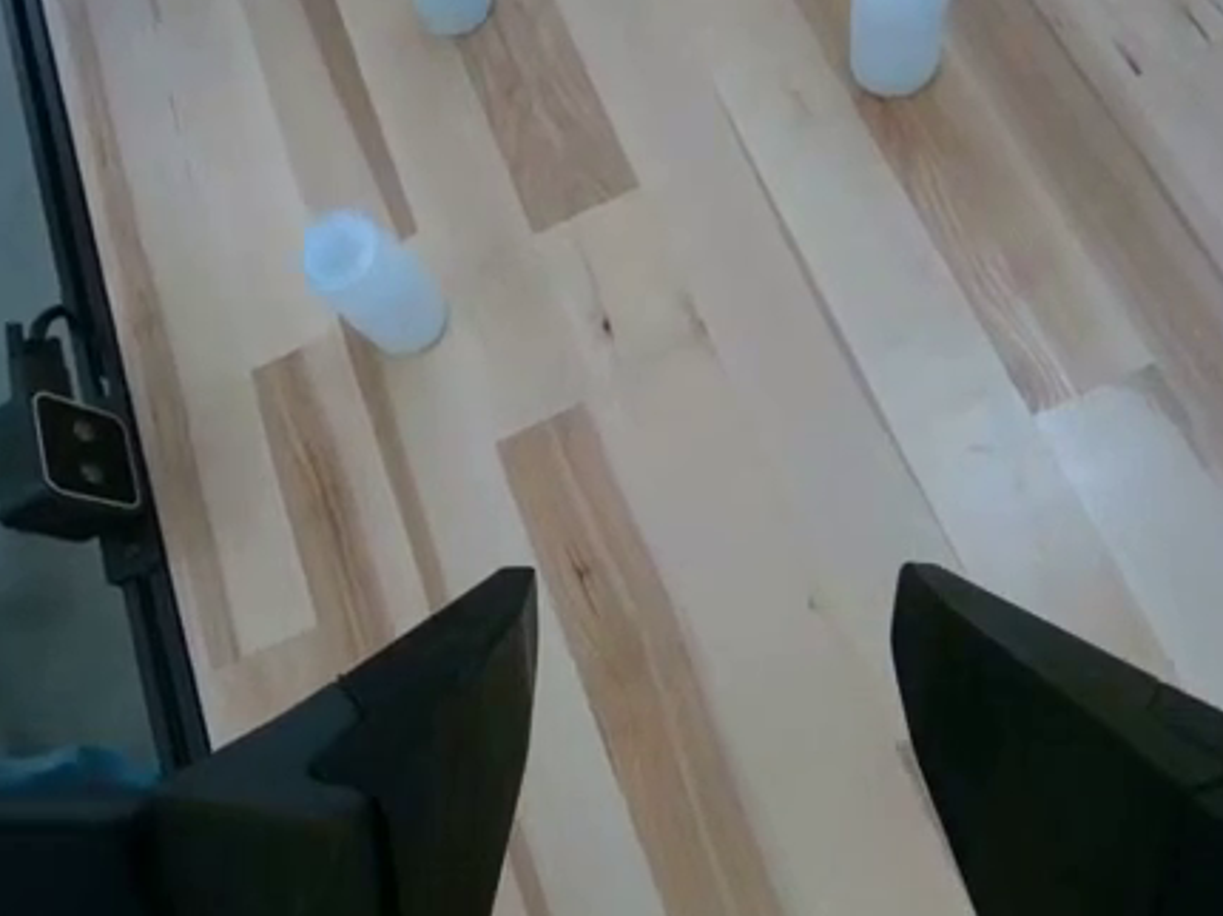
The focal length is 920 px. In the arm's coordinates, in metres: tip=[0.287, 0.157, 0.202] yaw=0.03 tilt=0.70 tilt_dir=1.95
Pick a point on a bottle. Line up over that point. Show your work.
Bottle: at (903, 18)
Spot straight below the gripper: (837, 683)
Gap right in the image ≈ 0.038 m
Gap up in the image ≈ 0.217 m
Image right, in the arm's axes = (cos(yaw), sin(yaw)) = (cos(0.03), sin(0.03)) = (1.000, 0.030)
Image up, in the arm's axes = (-sin(yaw), cos(yaw)) = (-0.030, 1.000)
Move = gap right · image right + gap up · image up = 0.038 · (1.000, 0.030) + 0.217 · (-0.030, 1.000) = (0.031, 0.218) m
Target = tip + move = (0.287, 0.157) + (0.031, 0.218) = (0.318, 0.375) m
Length of the move = √(0.031² + 0.218²) = 0.220 m
Lined up already (within 0.02 m)? 0.220 ≥ 0.02, so no
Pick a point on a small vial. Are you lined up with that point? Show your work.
Small vial: at (368, 274)
Spot straight below the gripper: (837, 683)
Gap right in the image ≈ -0.144 m
Gap up in the image ≈ 0.132 m
Image right, in the arm's axes = (cos(yaw), sin(yaw)) = (cos(0.03), sin(0.03)) = (1.000, 0.030)
Image up, in the arm's axes = (-sin(yaw), cos(yaw)) = (-0.030, 1.000)
Move = gap right · image right + gap up · image up = -0.144 · (1.000, 0.030) + 0.132 · (-0.030, 1.000) = (-0.148, 0.128) m
Target = tip + move = (0.287, 0.157) + (-0.148, 0.128) = (0.139, 0.285) m
Length of the move = √((-0.148)² + 0.128²) = 0.196 m
Lined up (within 0.02 m)? 0.196 ≥ 0.02, so no
